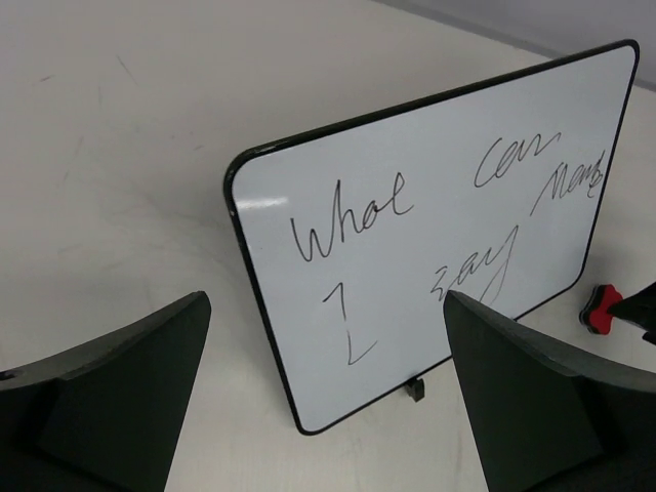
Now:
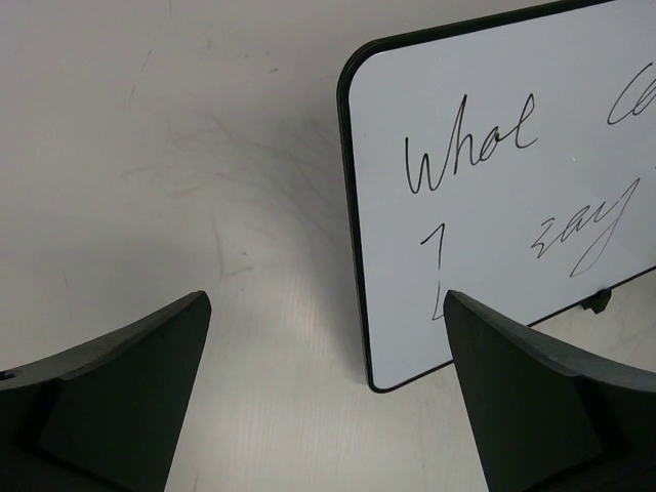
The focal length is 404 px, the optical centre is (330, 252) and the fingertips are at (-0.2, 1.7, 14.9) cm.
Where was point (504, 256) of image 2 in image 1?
[406, 303]
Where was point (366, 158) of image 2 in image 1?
[258, 238]
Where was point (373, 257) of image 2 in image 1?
[280, 318]
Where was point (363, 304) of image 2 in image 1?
[278, 358]
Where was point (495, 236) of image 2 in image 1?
[393, 287]
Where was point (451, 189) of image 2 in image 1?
[342, 254]
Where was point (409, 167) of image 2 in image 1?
[299, 241]
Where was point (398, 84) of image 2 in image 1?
[275, 180]
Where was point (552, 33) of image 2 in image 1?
[407, 126]
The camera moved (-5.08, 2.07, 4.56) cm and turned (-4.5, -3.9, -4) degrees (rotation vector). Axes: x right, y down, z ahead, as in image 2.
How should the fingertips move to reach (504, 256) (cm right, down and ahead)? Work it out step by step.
Match in image 1: (406, 303)
Lens distortion: small
Without the rotation = (406, 303) rotated by (4.5, 3.9, 4) degrees = (432, 278)
Shift in x = 432 - 504 = -72 px
Pixels from centre = 432 - 330 = 102 px
Depth = (focal length × move right - pixels from centre × move ahead) / shift = (404 × (-5.08) - 102 × 4.56) / (-72) = (-2052.32 - 465.12) / (-72) = -2517.44 / (-72) = 35.0 cm
Right of the camera = (x - centre x) × depth / focal length = (504 - 330) × 35.0 / 404 = 15.1 cm
Down from the camera = (y - centre y) × depth / focal length = (256 - 252) × 35.0 / 404 = 0.3 cm
From the fingertips = (right, down, depth) - fingertips = (15.1, 0.3, 35.0) - (-0.2, 1.7, 14.9) = (15.3, -1.4, 20.1) cm
Would the fingertips close on that exact spot? no
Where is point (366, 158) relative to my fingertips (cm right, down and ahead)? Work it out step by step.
Match in image 1: (258, 238)
Lens distortion: small
Without the rotation = (258, 238) rotated by (4.5, 3.9, 4) degrees = (288, 202)
Shift in x = 288 - 366 = -78 px
Pixels from centre = 288 - 330 = -42 px
Depth = (focal length × move right - pixels from centre × move ahead) / shift = (404 × (-5.08) - (-42) × 4.56) / (-78) = (-2052.32 - (-191.52)) / (-78) = -1860.8 / (-78) = 23.9 cm
Right of the camera = (x - centre x) × depth / focal length = (366 - 330) × 23.9 / 404 = 2.1 cm
Down from the camera = (y - centre y) × depth / focal length = (158 - 252) × 23.9 / 404 = -5.6 cm
From the fingertips = (right, down, depth) - fingertips = (2.1, -5.6, 23.9) - (-0.2, 1.7, 14.9) = (2.3, -7.3, 9.0) cm
Would the fingertips close on that exact spot? no
